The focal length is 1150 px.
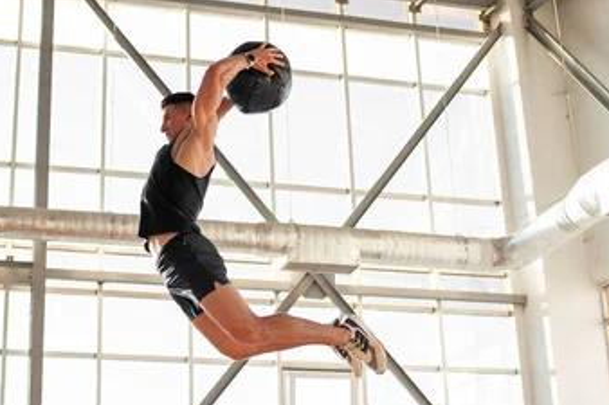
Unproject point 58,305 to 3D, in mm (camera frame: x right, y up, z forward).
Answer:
(-2899, -1208, 13410)

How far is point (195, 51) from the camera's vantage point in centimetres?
1522

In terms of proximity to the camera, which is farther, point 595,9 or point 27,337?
point 595,9

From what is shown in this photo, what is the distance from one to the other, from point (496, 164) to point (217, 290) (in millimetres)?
10273

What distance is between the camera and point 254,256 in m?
13.6

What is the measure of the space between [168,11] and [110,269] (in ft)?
12.0

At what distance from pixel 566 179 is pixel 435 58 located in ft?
8.17

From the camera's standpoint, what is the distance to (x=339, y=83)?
51.5ft

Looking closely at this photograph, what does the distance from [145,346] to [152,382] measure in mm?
449

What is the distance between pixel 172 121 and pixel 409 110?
9671mm

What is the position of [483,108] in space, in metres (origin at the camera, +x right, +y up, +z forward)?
(2.48, 1.30, 16.38)

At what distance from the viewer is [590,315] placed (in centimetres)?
1480

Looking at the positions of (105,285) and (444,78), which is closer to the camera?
(105,285)

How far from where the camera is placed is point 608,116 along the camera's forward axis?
14.9 m

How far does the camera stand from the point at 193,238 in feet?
20.9

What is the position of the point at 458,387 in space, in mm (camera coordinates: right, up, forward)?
(1935, -2338, 14626)

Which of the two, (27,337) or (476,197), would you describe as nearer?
(27,337)

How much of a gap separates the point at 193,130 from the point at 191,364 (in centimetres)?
773

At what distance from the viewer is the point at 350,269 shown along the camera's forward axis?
43.9 feet

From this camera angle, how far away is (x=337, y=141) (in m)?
15.4

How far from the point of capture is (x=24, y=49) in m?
14.5
